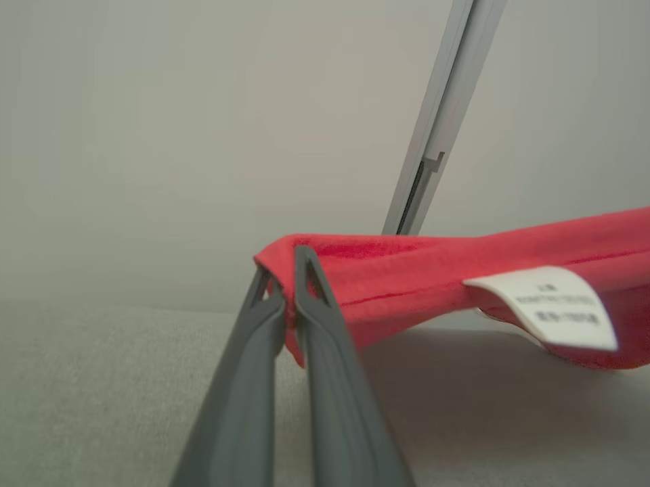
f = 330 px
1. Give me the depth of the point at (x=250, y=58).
15.4 inches
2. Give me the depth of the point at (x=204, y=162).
18.2 inches
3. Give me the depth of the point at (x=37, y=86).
14.7 inches
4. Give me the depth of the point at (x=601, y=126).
20.6 inches
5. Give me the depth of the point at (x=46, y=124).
15.8 inches
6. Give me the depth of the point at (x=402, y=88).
17.0 inches
